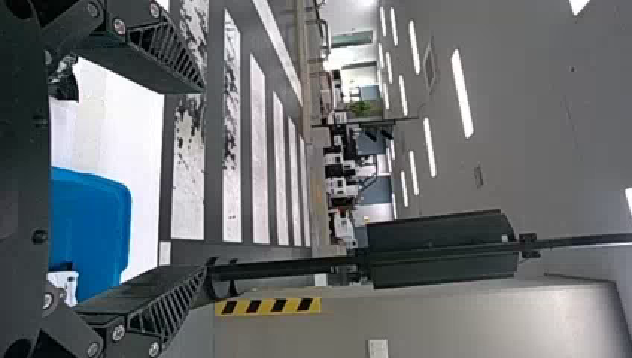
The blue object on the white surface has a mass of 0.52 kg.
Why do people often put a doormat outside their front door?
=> It lets people wipe dirt and water off their shoes before they come inside.
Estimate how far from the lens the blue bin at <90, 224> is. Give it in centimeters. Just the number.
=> 45
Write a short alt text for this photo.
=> A sideways view from a robot's gripper shows a blue object on a white surface and a large indoor room with ceiling lights.
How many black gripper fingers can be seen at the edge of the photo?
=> There are two black gripper fingers.
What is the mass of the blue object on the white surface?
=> 0.52 kg
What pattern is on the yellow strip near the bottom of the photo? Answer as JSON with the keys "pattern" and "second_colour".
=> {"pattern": "diagonal stripes", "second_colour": "black"}
